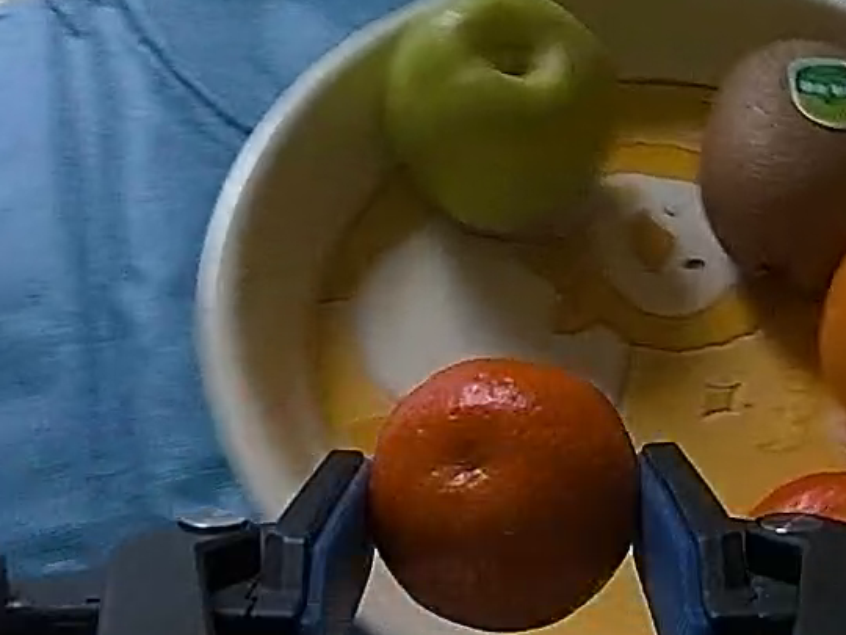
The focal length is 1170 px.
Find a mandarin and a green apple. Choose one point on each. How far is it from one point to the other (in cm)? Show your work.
Mandarin: pixel (505, 489), depth ≈ 13.3 cm
Green apple: pixel (505, 104), depth ≈ 24.6 cm
Gap in the image plane ≈ 5.5 cm
Depth gap = 24.6 - 13.3 = 11.3 cm
Total distance = √(gap in the image plane² + depth gap²) = √(5.5² + 11.3²) = 12.6 cm
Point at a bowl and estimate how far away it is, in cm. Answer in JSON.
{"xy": [276, 206], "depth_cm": 25.3}
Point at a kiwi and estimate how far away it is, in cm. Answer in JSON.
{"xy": [810, 159], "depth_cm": 25.1}
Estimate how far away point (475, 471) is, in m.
0.13
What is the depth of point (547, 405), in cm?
13.9
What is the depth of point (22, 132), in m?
0.30
